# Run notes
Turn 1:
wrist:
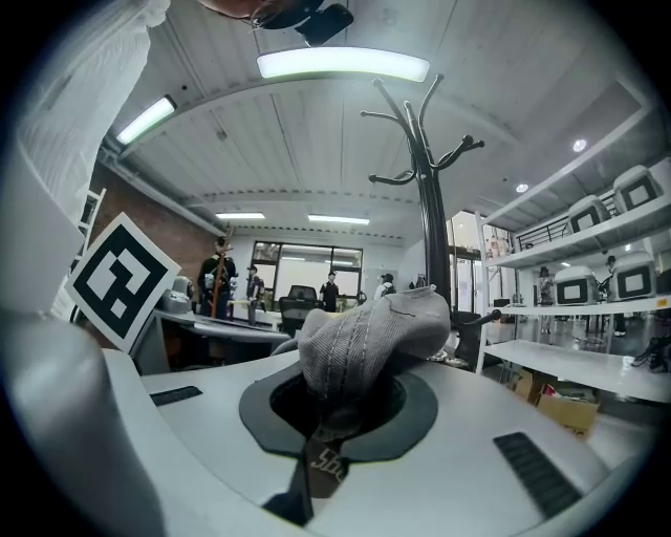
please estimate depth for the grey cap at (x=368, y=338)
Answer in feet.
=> 0.2 ft.
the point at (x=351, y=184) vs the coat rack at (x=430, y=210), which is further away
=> The point at (x=351, y=184).
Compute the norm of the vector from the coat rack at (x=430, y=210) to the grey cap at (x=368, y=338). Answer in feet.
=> 1.1 ft.
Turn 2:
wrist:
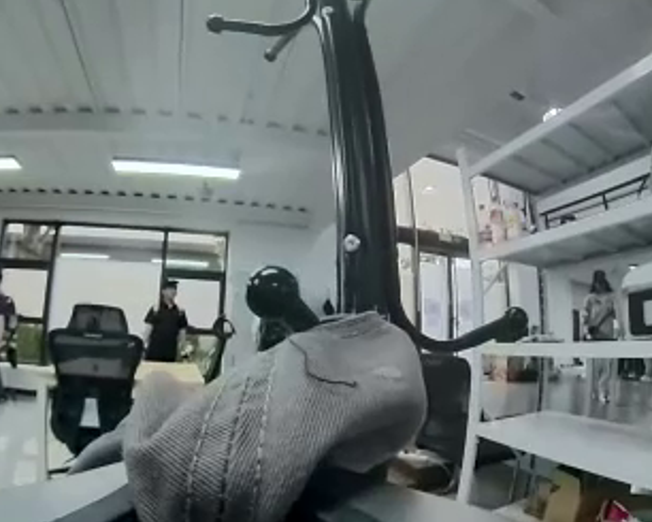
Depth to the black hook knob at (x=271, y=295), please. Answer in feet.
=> 0.4 ft.
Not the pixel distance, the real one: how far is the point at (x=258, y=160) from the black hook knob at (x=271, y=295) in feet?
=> 11.2 ft.
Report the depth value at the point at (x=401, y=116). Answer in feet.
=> 9.1 ft.
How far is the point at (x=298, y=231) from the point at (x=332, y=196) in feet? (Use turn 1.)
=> 6.2 ft.
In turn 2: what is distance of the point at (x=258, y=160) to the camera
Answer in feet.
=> 10.8 ft.
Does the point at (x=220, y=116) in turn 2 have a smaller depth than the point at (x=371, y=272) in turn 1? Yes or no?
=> Yes.
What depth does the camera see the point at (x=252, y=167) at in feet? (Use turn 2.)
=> 11.2 ft.
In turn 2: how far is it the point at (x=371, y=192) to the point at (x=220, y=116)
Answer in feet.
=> 9.0 ft.
